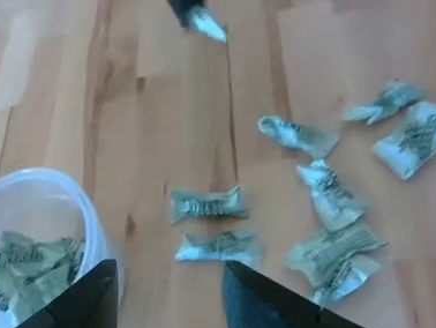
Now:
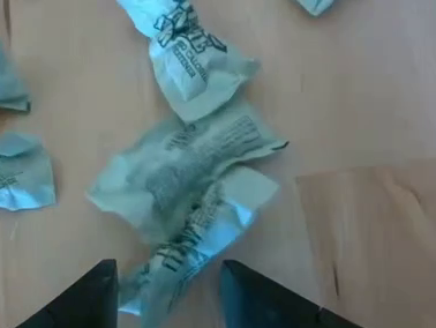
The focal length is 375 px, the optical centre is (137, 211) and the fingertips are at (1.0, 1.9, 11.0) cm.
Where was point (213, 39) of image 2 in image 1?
[346, 192]
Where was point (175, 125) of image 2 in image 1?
[326, 232]
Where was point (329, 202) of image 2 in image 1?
[411, 275]
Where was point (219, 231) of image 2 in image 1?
[349, 283]
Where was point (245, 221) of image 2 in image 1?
[363, 280]
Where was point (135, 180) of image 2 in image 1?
[307, 256]
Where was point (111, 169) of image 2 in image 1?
[294, 250]
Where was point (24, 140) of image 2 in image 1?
[248, 231]
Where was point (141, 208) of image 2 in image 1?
[310, 269]
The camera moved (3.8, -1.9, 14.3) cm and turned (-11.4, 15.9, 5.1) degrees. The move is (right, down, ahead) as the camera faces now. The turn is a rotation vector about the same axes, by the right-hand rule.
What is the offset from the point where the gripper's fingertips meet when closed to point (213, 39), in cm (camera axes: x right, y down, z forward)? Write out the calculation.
Same point in image 1: (346, 192)
Lens distortion: small
With the camera's turn undone = (346, 192) rotated by (11.4, -15.9, -5.1) degrees = (224, 108)
Parallax in y = 108 - 39 = 69 px
Pixels from centre = 108 - 211 = -103 px
Depth = (focal length × move down - pixels from centre × move ahead) / parallax = (375 × (-1.9) - (-103) × 14.3) / 69 = (-712.5 - (-1472.9)) / 69 = 760.4 / 69 = 11.0 cm
Right of the camera = (x - centre x) × depth / focal length = (213 - 137) × 11.0 / 375 = 2.2 cm
Down from the camera = (y - centre y) × depth / focal length = (39 - 211) × 11.0 / 375 = -5.0 cm
From the fingertips = (right, down, depth) - fingertips = (2.2, -5.0, 11.0) - (1.0, 1.9, 11.0) = (1.2, -6.9, 0.0) cm
Between the fingers? no
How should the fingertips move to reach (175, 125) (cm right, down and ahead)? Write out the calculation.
Same point in image 1: (326, 232)
Lens distortion: small
With the camera's turn undone = (326, 232) rotated by (11.4, -15.9, -5.1) degrees = (208, 147)
Parallax in x = 208 - 175 = 33 px
Pixels from centre = 208 - 137 = 71 px
Depth = (focal length × move right - pixels from centre × move ahead) / parallax = (375 × 3.8 - 71 × 14.3) / 33 = (1425 - 1015.3) / 33 = 409.7 / 33 = 12.4 cm
Right of the camera = (x - centre x) × depth / focal length = (175 - 137) × 12.4 / 375 = 1.3 cm
Down from the camera = (y - centre y) × depth / focal length = (125 - 211) × 12.4 / 375 = -2.8 cm
From the fingertips = (right, down, depth) - fingertips = (1.3, -2.8, 12.4) - (1.0, 1.9, 11.0) = (0.3, -4.7, 1.4) cm
Between the fingers? no
